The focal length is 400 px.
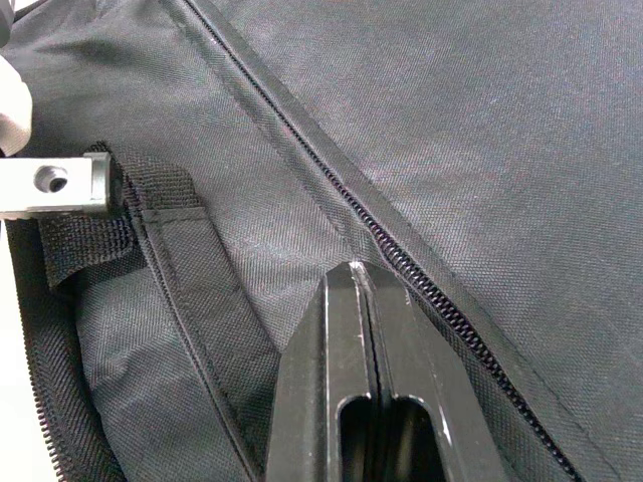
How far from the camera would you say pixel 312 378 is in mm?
62

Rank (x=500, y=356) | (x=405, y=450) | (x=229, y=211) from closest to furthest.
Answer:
(x=405, y=450) < (x=500, y=356) < (x=229, y=211)

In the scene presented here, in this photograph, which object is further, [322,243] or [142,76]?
[142,76]

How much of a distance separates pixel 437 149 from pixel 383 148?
1.6 centimetres

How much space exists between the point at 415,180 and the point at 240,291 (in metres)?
0.057

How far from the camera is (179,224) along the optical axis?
111mm

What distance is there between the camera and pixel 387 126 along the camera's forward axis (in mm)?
120

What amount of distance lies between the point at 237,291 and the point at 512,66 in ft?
0.356

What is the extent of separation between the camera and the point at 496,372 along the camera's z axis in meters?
0.084

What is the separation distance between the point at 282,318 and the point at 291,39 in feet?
0.321

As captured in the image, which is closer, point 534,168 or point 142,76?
point 534,168

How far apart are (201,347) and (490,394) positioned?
0.214 ft

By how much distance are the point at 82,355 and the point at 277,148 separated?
0.080 m

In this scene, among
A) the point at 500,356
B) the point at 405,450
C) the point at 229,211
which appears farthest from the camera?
the point at 229,211

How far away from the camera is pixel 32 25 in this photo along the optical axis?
0.163m

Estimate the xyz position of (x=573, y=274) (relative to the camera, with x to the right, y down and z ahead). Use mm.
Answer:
(62, 9, 95)

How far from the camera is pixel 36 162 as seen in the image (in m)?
0.094

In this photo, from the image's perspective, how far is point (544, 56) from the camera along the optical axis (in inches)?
4.85

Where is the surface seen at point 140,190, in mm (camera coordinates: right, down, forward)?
(-50, -13, 109)

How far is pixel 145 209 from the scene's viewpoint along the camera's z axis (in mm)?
107

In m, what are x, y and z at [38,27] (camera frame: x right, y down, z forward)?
(-0.118, -0.089, 0.164)

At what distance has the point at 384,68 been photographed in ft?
0.419

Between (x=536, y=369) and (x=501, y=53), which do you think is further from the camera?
(x=501, y=53)
